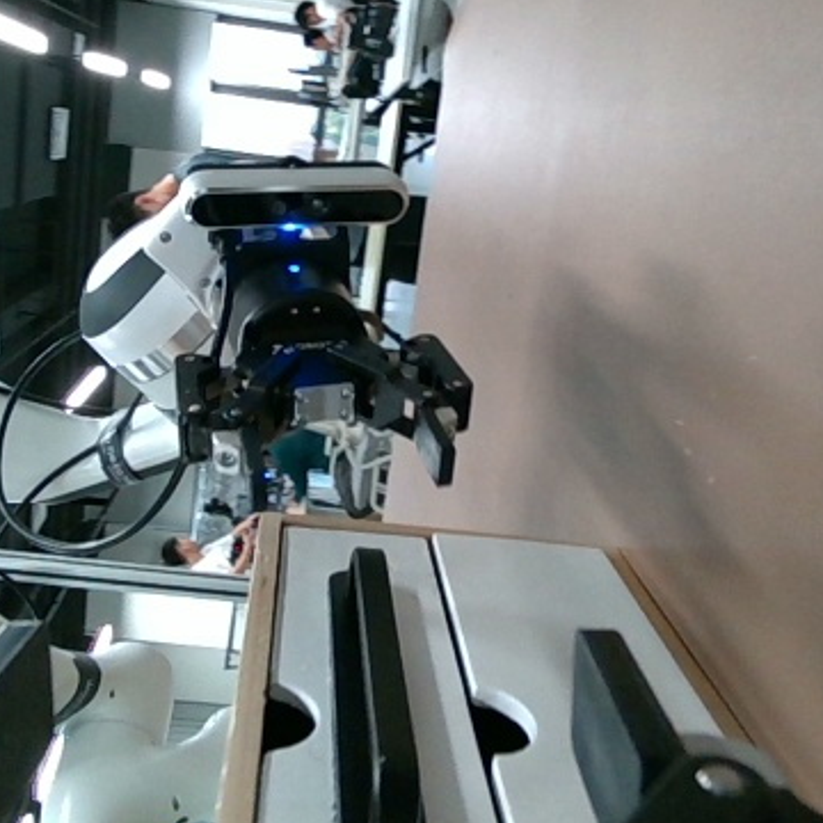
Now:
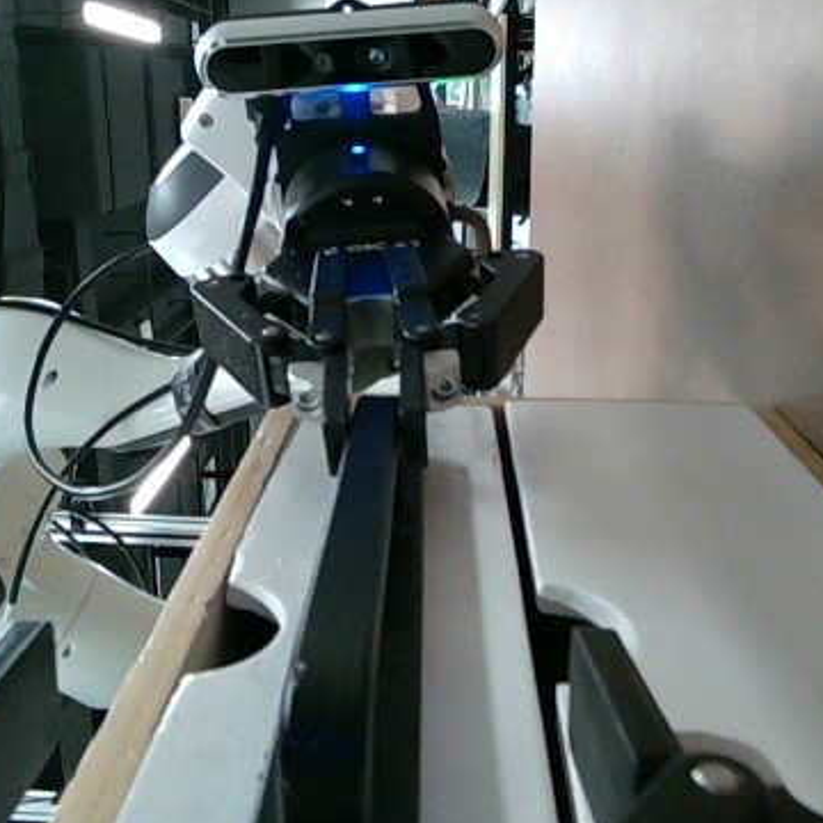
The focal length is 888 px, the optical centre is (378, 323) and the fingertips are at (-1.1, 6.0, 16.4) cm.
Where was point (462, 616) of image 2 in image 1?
[432, 713]
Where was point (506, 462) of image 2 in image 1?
[441, 591]
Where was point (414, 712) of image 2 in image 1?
[417, 779]
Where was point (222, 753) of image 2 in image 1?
[306, 804]
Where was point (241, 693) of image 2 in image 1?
[305, 764]
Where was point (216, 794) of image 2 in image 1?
out of view
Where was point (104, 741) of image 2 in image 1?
[227, 796]
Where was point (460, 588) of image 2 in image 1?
[427, 692]
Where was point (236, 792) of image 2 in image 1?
out of view
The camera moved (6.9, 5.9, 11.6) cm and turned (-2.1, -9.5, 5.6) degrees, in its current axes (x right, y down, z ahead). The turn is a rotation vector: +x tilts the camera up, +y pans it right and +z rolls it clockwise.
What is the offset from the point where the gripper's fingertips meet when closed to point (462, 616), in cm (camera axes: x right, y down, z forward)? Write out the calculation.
Match in image 1: (432, 713)
Lens distortion: small
Without the rotation = (432, 713) rotated by (2.1, 9.5, -5.6) degrees = (618, 670)
Parallax in x = 618 − 462 = 156 px
Pixels from centre = 618 − 378 = 240 px
Depth = (focal length × move right − pixels from centre × move ahead) ÷ parallax = (888 × 6.9 − 240 × 11.6) ÷ 156 = (6127.2 − 2784) ÷ 156 = 3343.2 ÷ 156 = 21.4 cm
Right of the camera = (x − centre x) × depth ÷ focal length = (462 − 378) × 21.4 ÷ 888 = 2.0 cm
Down from the camera = (y − centre y) × depth ÷ focal length = (616 − 323) × 21.4 ÷ 888 = 7.1 cm
From the fingertips = (right, down, depth) − fingertips = (2.0, 7.1, 21.4) − (-1.1, 6.0, 16.4) = (3.1, 1.1, 5.0) cm
Between the fingers? no
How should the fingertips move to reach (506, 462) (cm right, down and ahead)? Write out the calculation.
Match in image 1: (441, 591)
Lens distortion: small
Without the rotation = (441, 591) rotated by (2.1, 9.5, -5.6) degrees = (616, 548)
Parallax in x = 616 − 506 = 110 px
Pixels from centre = 616 − 378 = 238 px
Depth = (focal length × move right − pixels from centre × move ahead) ÷ parallax = (888 × 6.9 − 238 × 11.6) ÷ 110 = (6127.2 − 2760.8) ÷ 110 = 3366.4 ÷ 110 = 30.6 cm
Right of the camera = (x − centre x) × depth ÷ focal length = (506 − 378) × 30.6 ÷ 888 = 4.4 cm
Down from the camera = (y − centre y) × depth ÷ focal length = (462 − 323) × 30.6 ÷ 888 = 4.8 cm
From the fingertips = (right, down, depth) − fingertips = (4.4, 4.8, 30.6) − (-1.1, 6.0, 16.4) = (5.5, -1.2, 14.2) cm
Between the fingers? no
